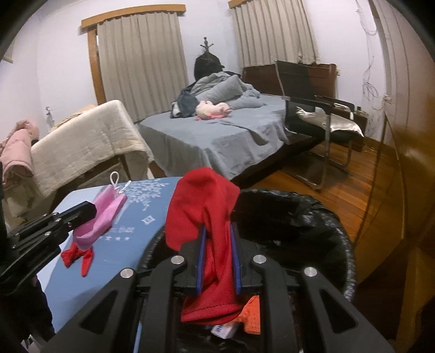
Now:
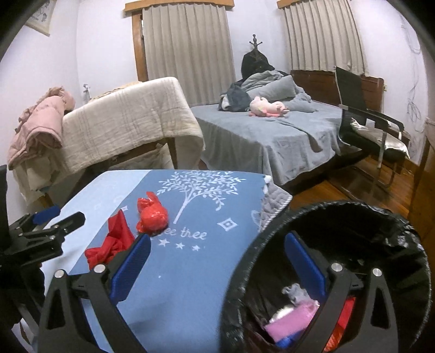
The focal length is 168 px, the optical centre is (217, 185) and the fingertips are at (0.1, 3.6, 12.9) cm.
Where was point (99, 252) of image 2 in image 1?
[69, 252]
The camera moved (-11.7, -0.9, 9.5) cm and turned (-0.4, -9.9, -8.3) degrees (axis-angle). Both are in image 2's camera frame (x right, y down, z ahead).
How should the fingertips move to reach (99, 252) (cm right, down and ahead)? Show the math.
In image 1: (69, 252)
Lens distortion: too large to triangulate
Depth ≈ 20.7 cm
Right of the camera ≈ -19.3 cm
Down from the camera ≈ 11.0 cm
From the fingertips = (right, down, depth) − fingertips = (-19.3, 11.0, 20.7) − (0.1, 3.6, 12.9) = (-19.4, 7.4, 7.8) cm
Would the fingertips close on that exact spot? no
